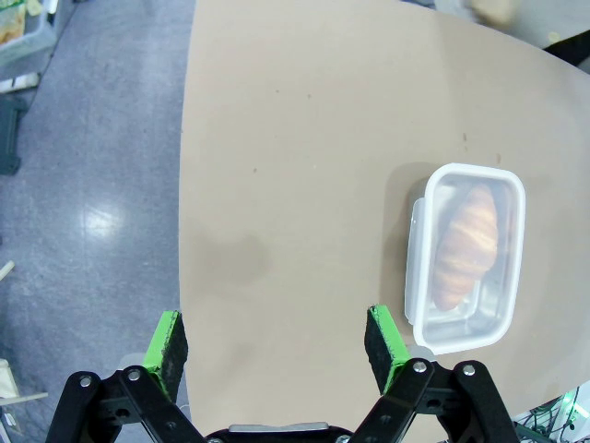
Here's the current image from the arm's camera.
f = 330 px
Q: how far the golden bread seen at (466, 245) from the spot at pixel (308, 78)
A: roughly 260 millimetres
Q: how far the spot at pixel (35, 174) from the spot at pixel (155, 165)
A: roughly 559 millimetres
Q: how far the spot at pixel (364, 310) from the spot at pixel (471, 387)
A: roughly 276 millimetres
